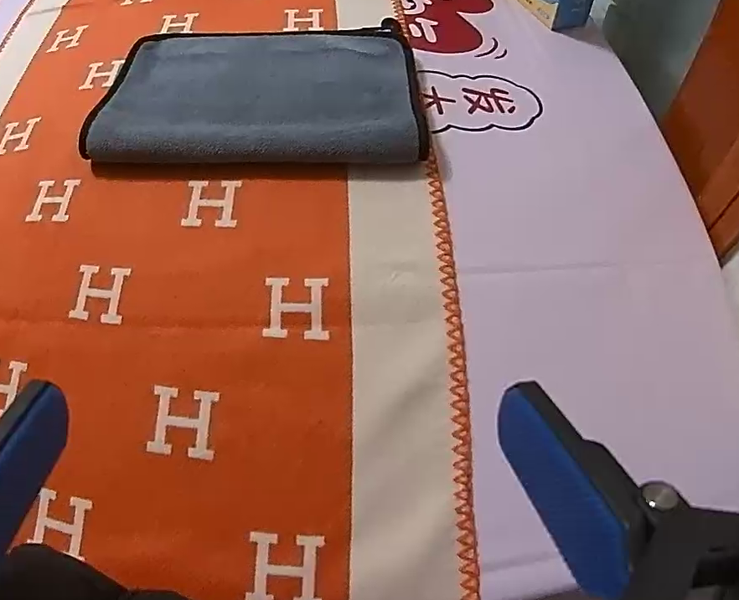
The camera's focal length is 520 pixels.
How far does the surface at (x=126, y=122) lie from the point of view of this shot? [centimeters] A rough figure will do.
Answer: It's about 39 cm away.
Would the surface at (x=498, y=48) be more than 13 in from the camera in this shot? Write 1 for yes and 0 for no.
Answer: 1
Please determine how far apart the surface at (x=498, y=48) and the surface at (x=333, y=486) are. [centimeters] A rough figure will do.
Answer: roughly 47 cm
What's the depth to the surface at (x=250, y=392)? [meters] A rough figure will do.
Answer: I'd estimate 0.32 m.
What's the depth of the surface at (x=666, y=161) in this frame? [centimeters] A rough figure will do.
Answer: Roughly 44 cm from the viewpoint.
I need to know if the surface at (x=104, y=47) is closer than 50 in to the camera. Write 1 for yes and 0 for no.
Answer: 1
